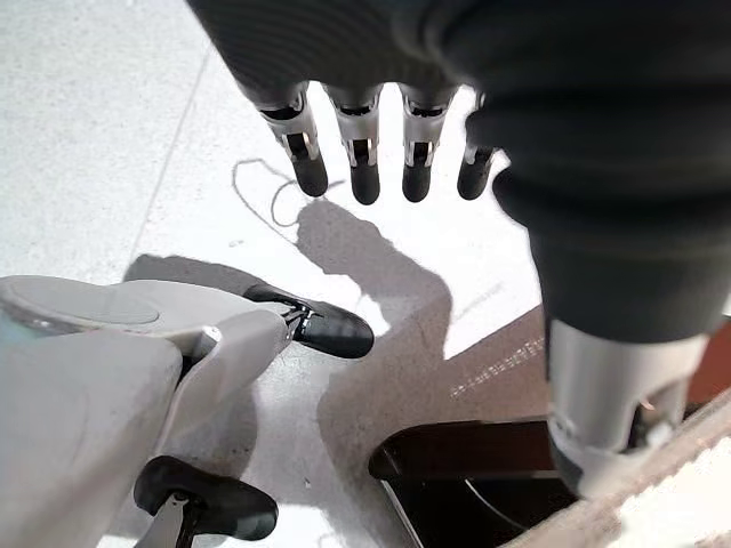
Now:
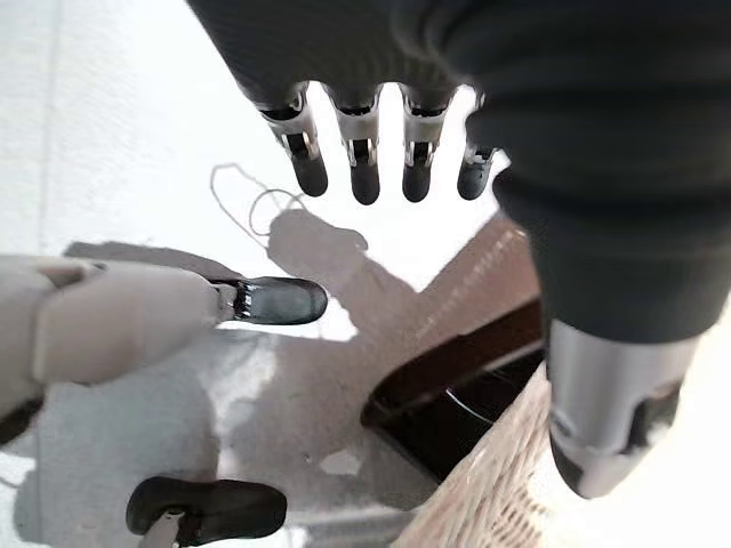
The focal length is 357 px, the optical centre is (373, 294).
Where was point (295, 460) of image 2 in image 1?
[296, 482]
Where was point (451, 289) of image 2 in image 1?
[488, 364]
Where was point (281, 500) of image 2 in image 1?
[274, 511]
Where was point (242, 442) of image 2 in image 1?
[256, 449]
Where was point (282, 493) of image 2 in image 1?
[275, 509]
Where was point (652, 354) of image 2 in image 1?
on the gripper
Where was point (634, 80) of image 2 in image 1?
on the gripper
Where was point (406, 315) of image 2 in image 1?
[439, 377]
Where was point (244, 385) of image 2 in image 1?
[273, 397]
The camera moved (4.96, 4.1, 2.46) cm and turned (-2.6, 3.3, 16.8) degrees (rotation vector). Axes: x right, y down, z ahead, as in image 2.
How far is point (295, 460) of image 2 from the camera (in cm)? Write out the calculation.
Same point in image 1: (296, 482)
Lens distortion: small
Without the rotation = (296, 482) rotated by (2.6, -3.3, -16.8) degrees = (331, 480)
Disparity in x = 331 - 295 = 36 px
Pixels from centre = 331 - 373 = -42 px
Depth = (focal length * move right - pixels from centre * move ahead) / disparity = (357 * 4.96 - (-42) * 2.46) / 36 = (1770.72 - (-103.32)) / 36 = 1874.04 / 36 = 52.1 cm
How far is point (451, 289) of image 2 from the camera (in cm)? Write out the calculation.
Same point in image 1: (488, 364)
Lens distortion: small
Without the rotation = (488, 364) rotated by (2.6, -3.3, -16.8) degrees = (478, 314)
Disparity in x = 478 - 451 = 27 px
Pixels from centre = 478 - 373 = 105 px
Depth = (focal length * move right - pixels from centre * move ahead) / disparity = (357 * 4.96 - 105 * 2.46) / 27 = (1770.72 - 258.3) / 27 = 1512.42 / 27 = 56.0 cm
